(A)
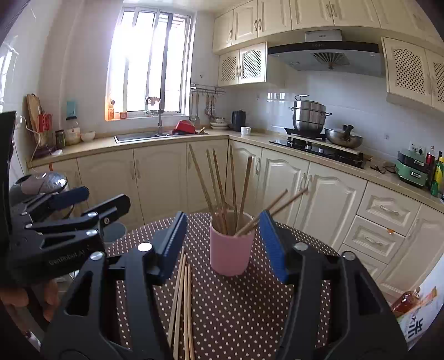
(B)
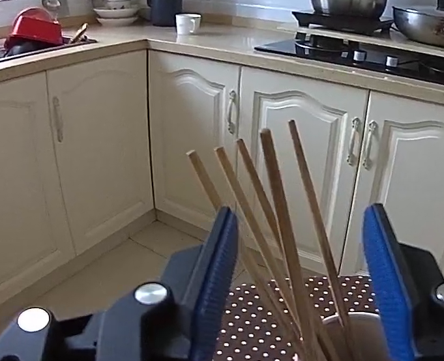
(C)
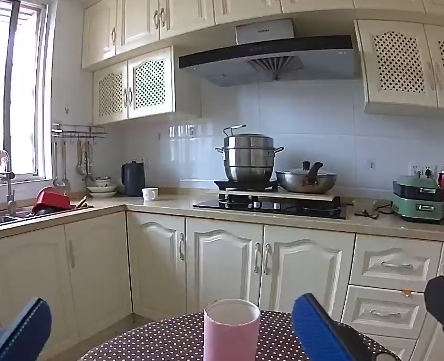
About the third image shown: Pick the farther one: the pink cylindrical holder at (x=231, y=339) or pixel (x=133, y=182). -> Pixel (x=133, y=182)
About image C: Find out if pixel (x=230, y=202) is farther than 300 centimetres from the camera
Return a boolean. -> False
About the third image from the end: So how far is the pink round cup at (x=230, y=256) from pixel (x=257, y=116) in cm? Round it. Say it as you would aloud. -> One hundred ninety-five centimetres
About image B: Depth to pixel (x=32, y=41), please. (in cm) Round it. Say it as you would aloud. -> One hundred twenty-one centimetres
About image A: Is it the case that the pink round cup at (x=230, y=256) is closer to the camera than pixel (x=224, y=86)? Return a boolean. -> True
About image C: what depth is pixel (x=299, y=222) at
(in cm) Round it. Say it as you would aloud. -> One hundred twenty-one centimetres
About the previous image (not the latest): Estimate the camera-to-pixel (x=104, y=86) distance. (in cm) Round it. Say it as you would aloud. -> One hundred twenty-nine centimetres
